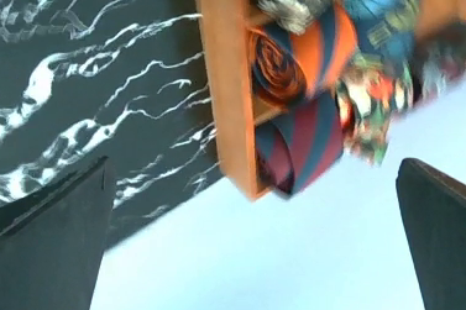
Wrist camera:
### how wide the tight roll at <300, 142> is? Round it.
Best guess: 7 centimetres.

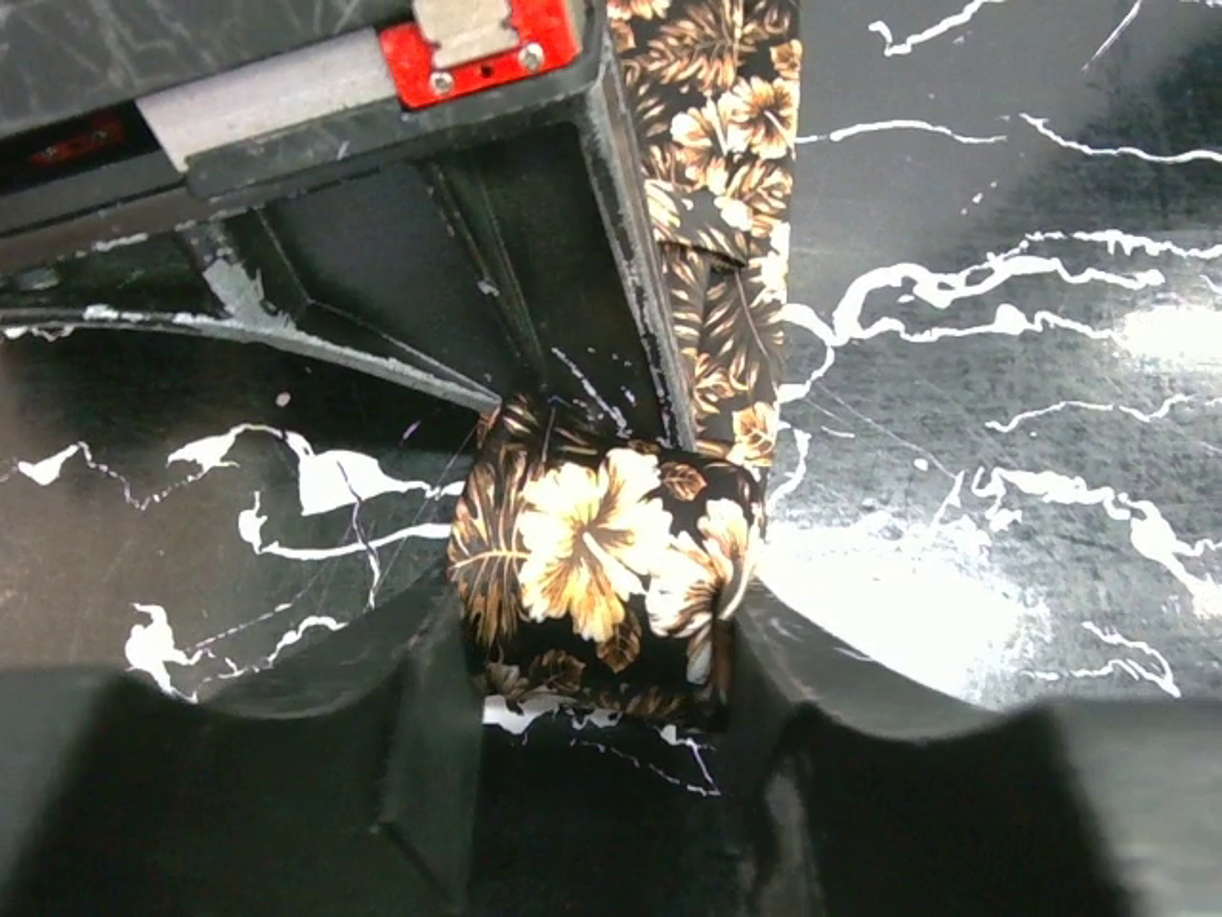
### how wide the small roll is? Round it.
Best guess: 4 centimetres.

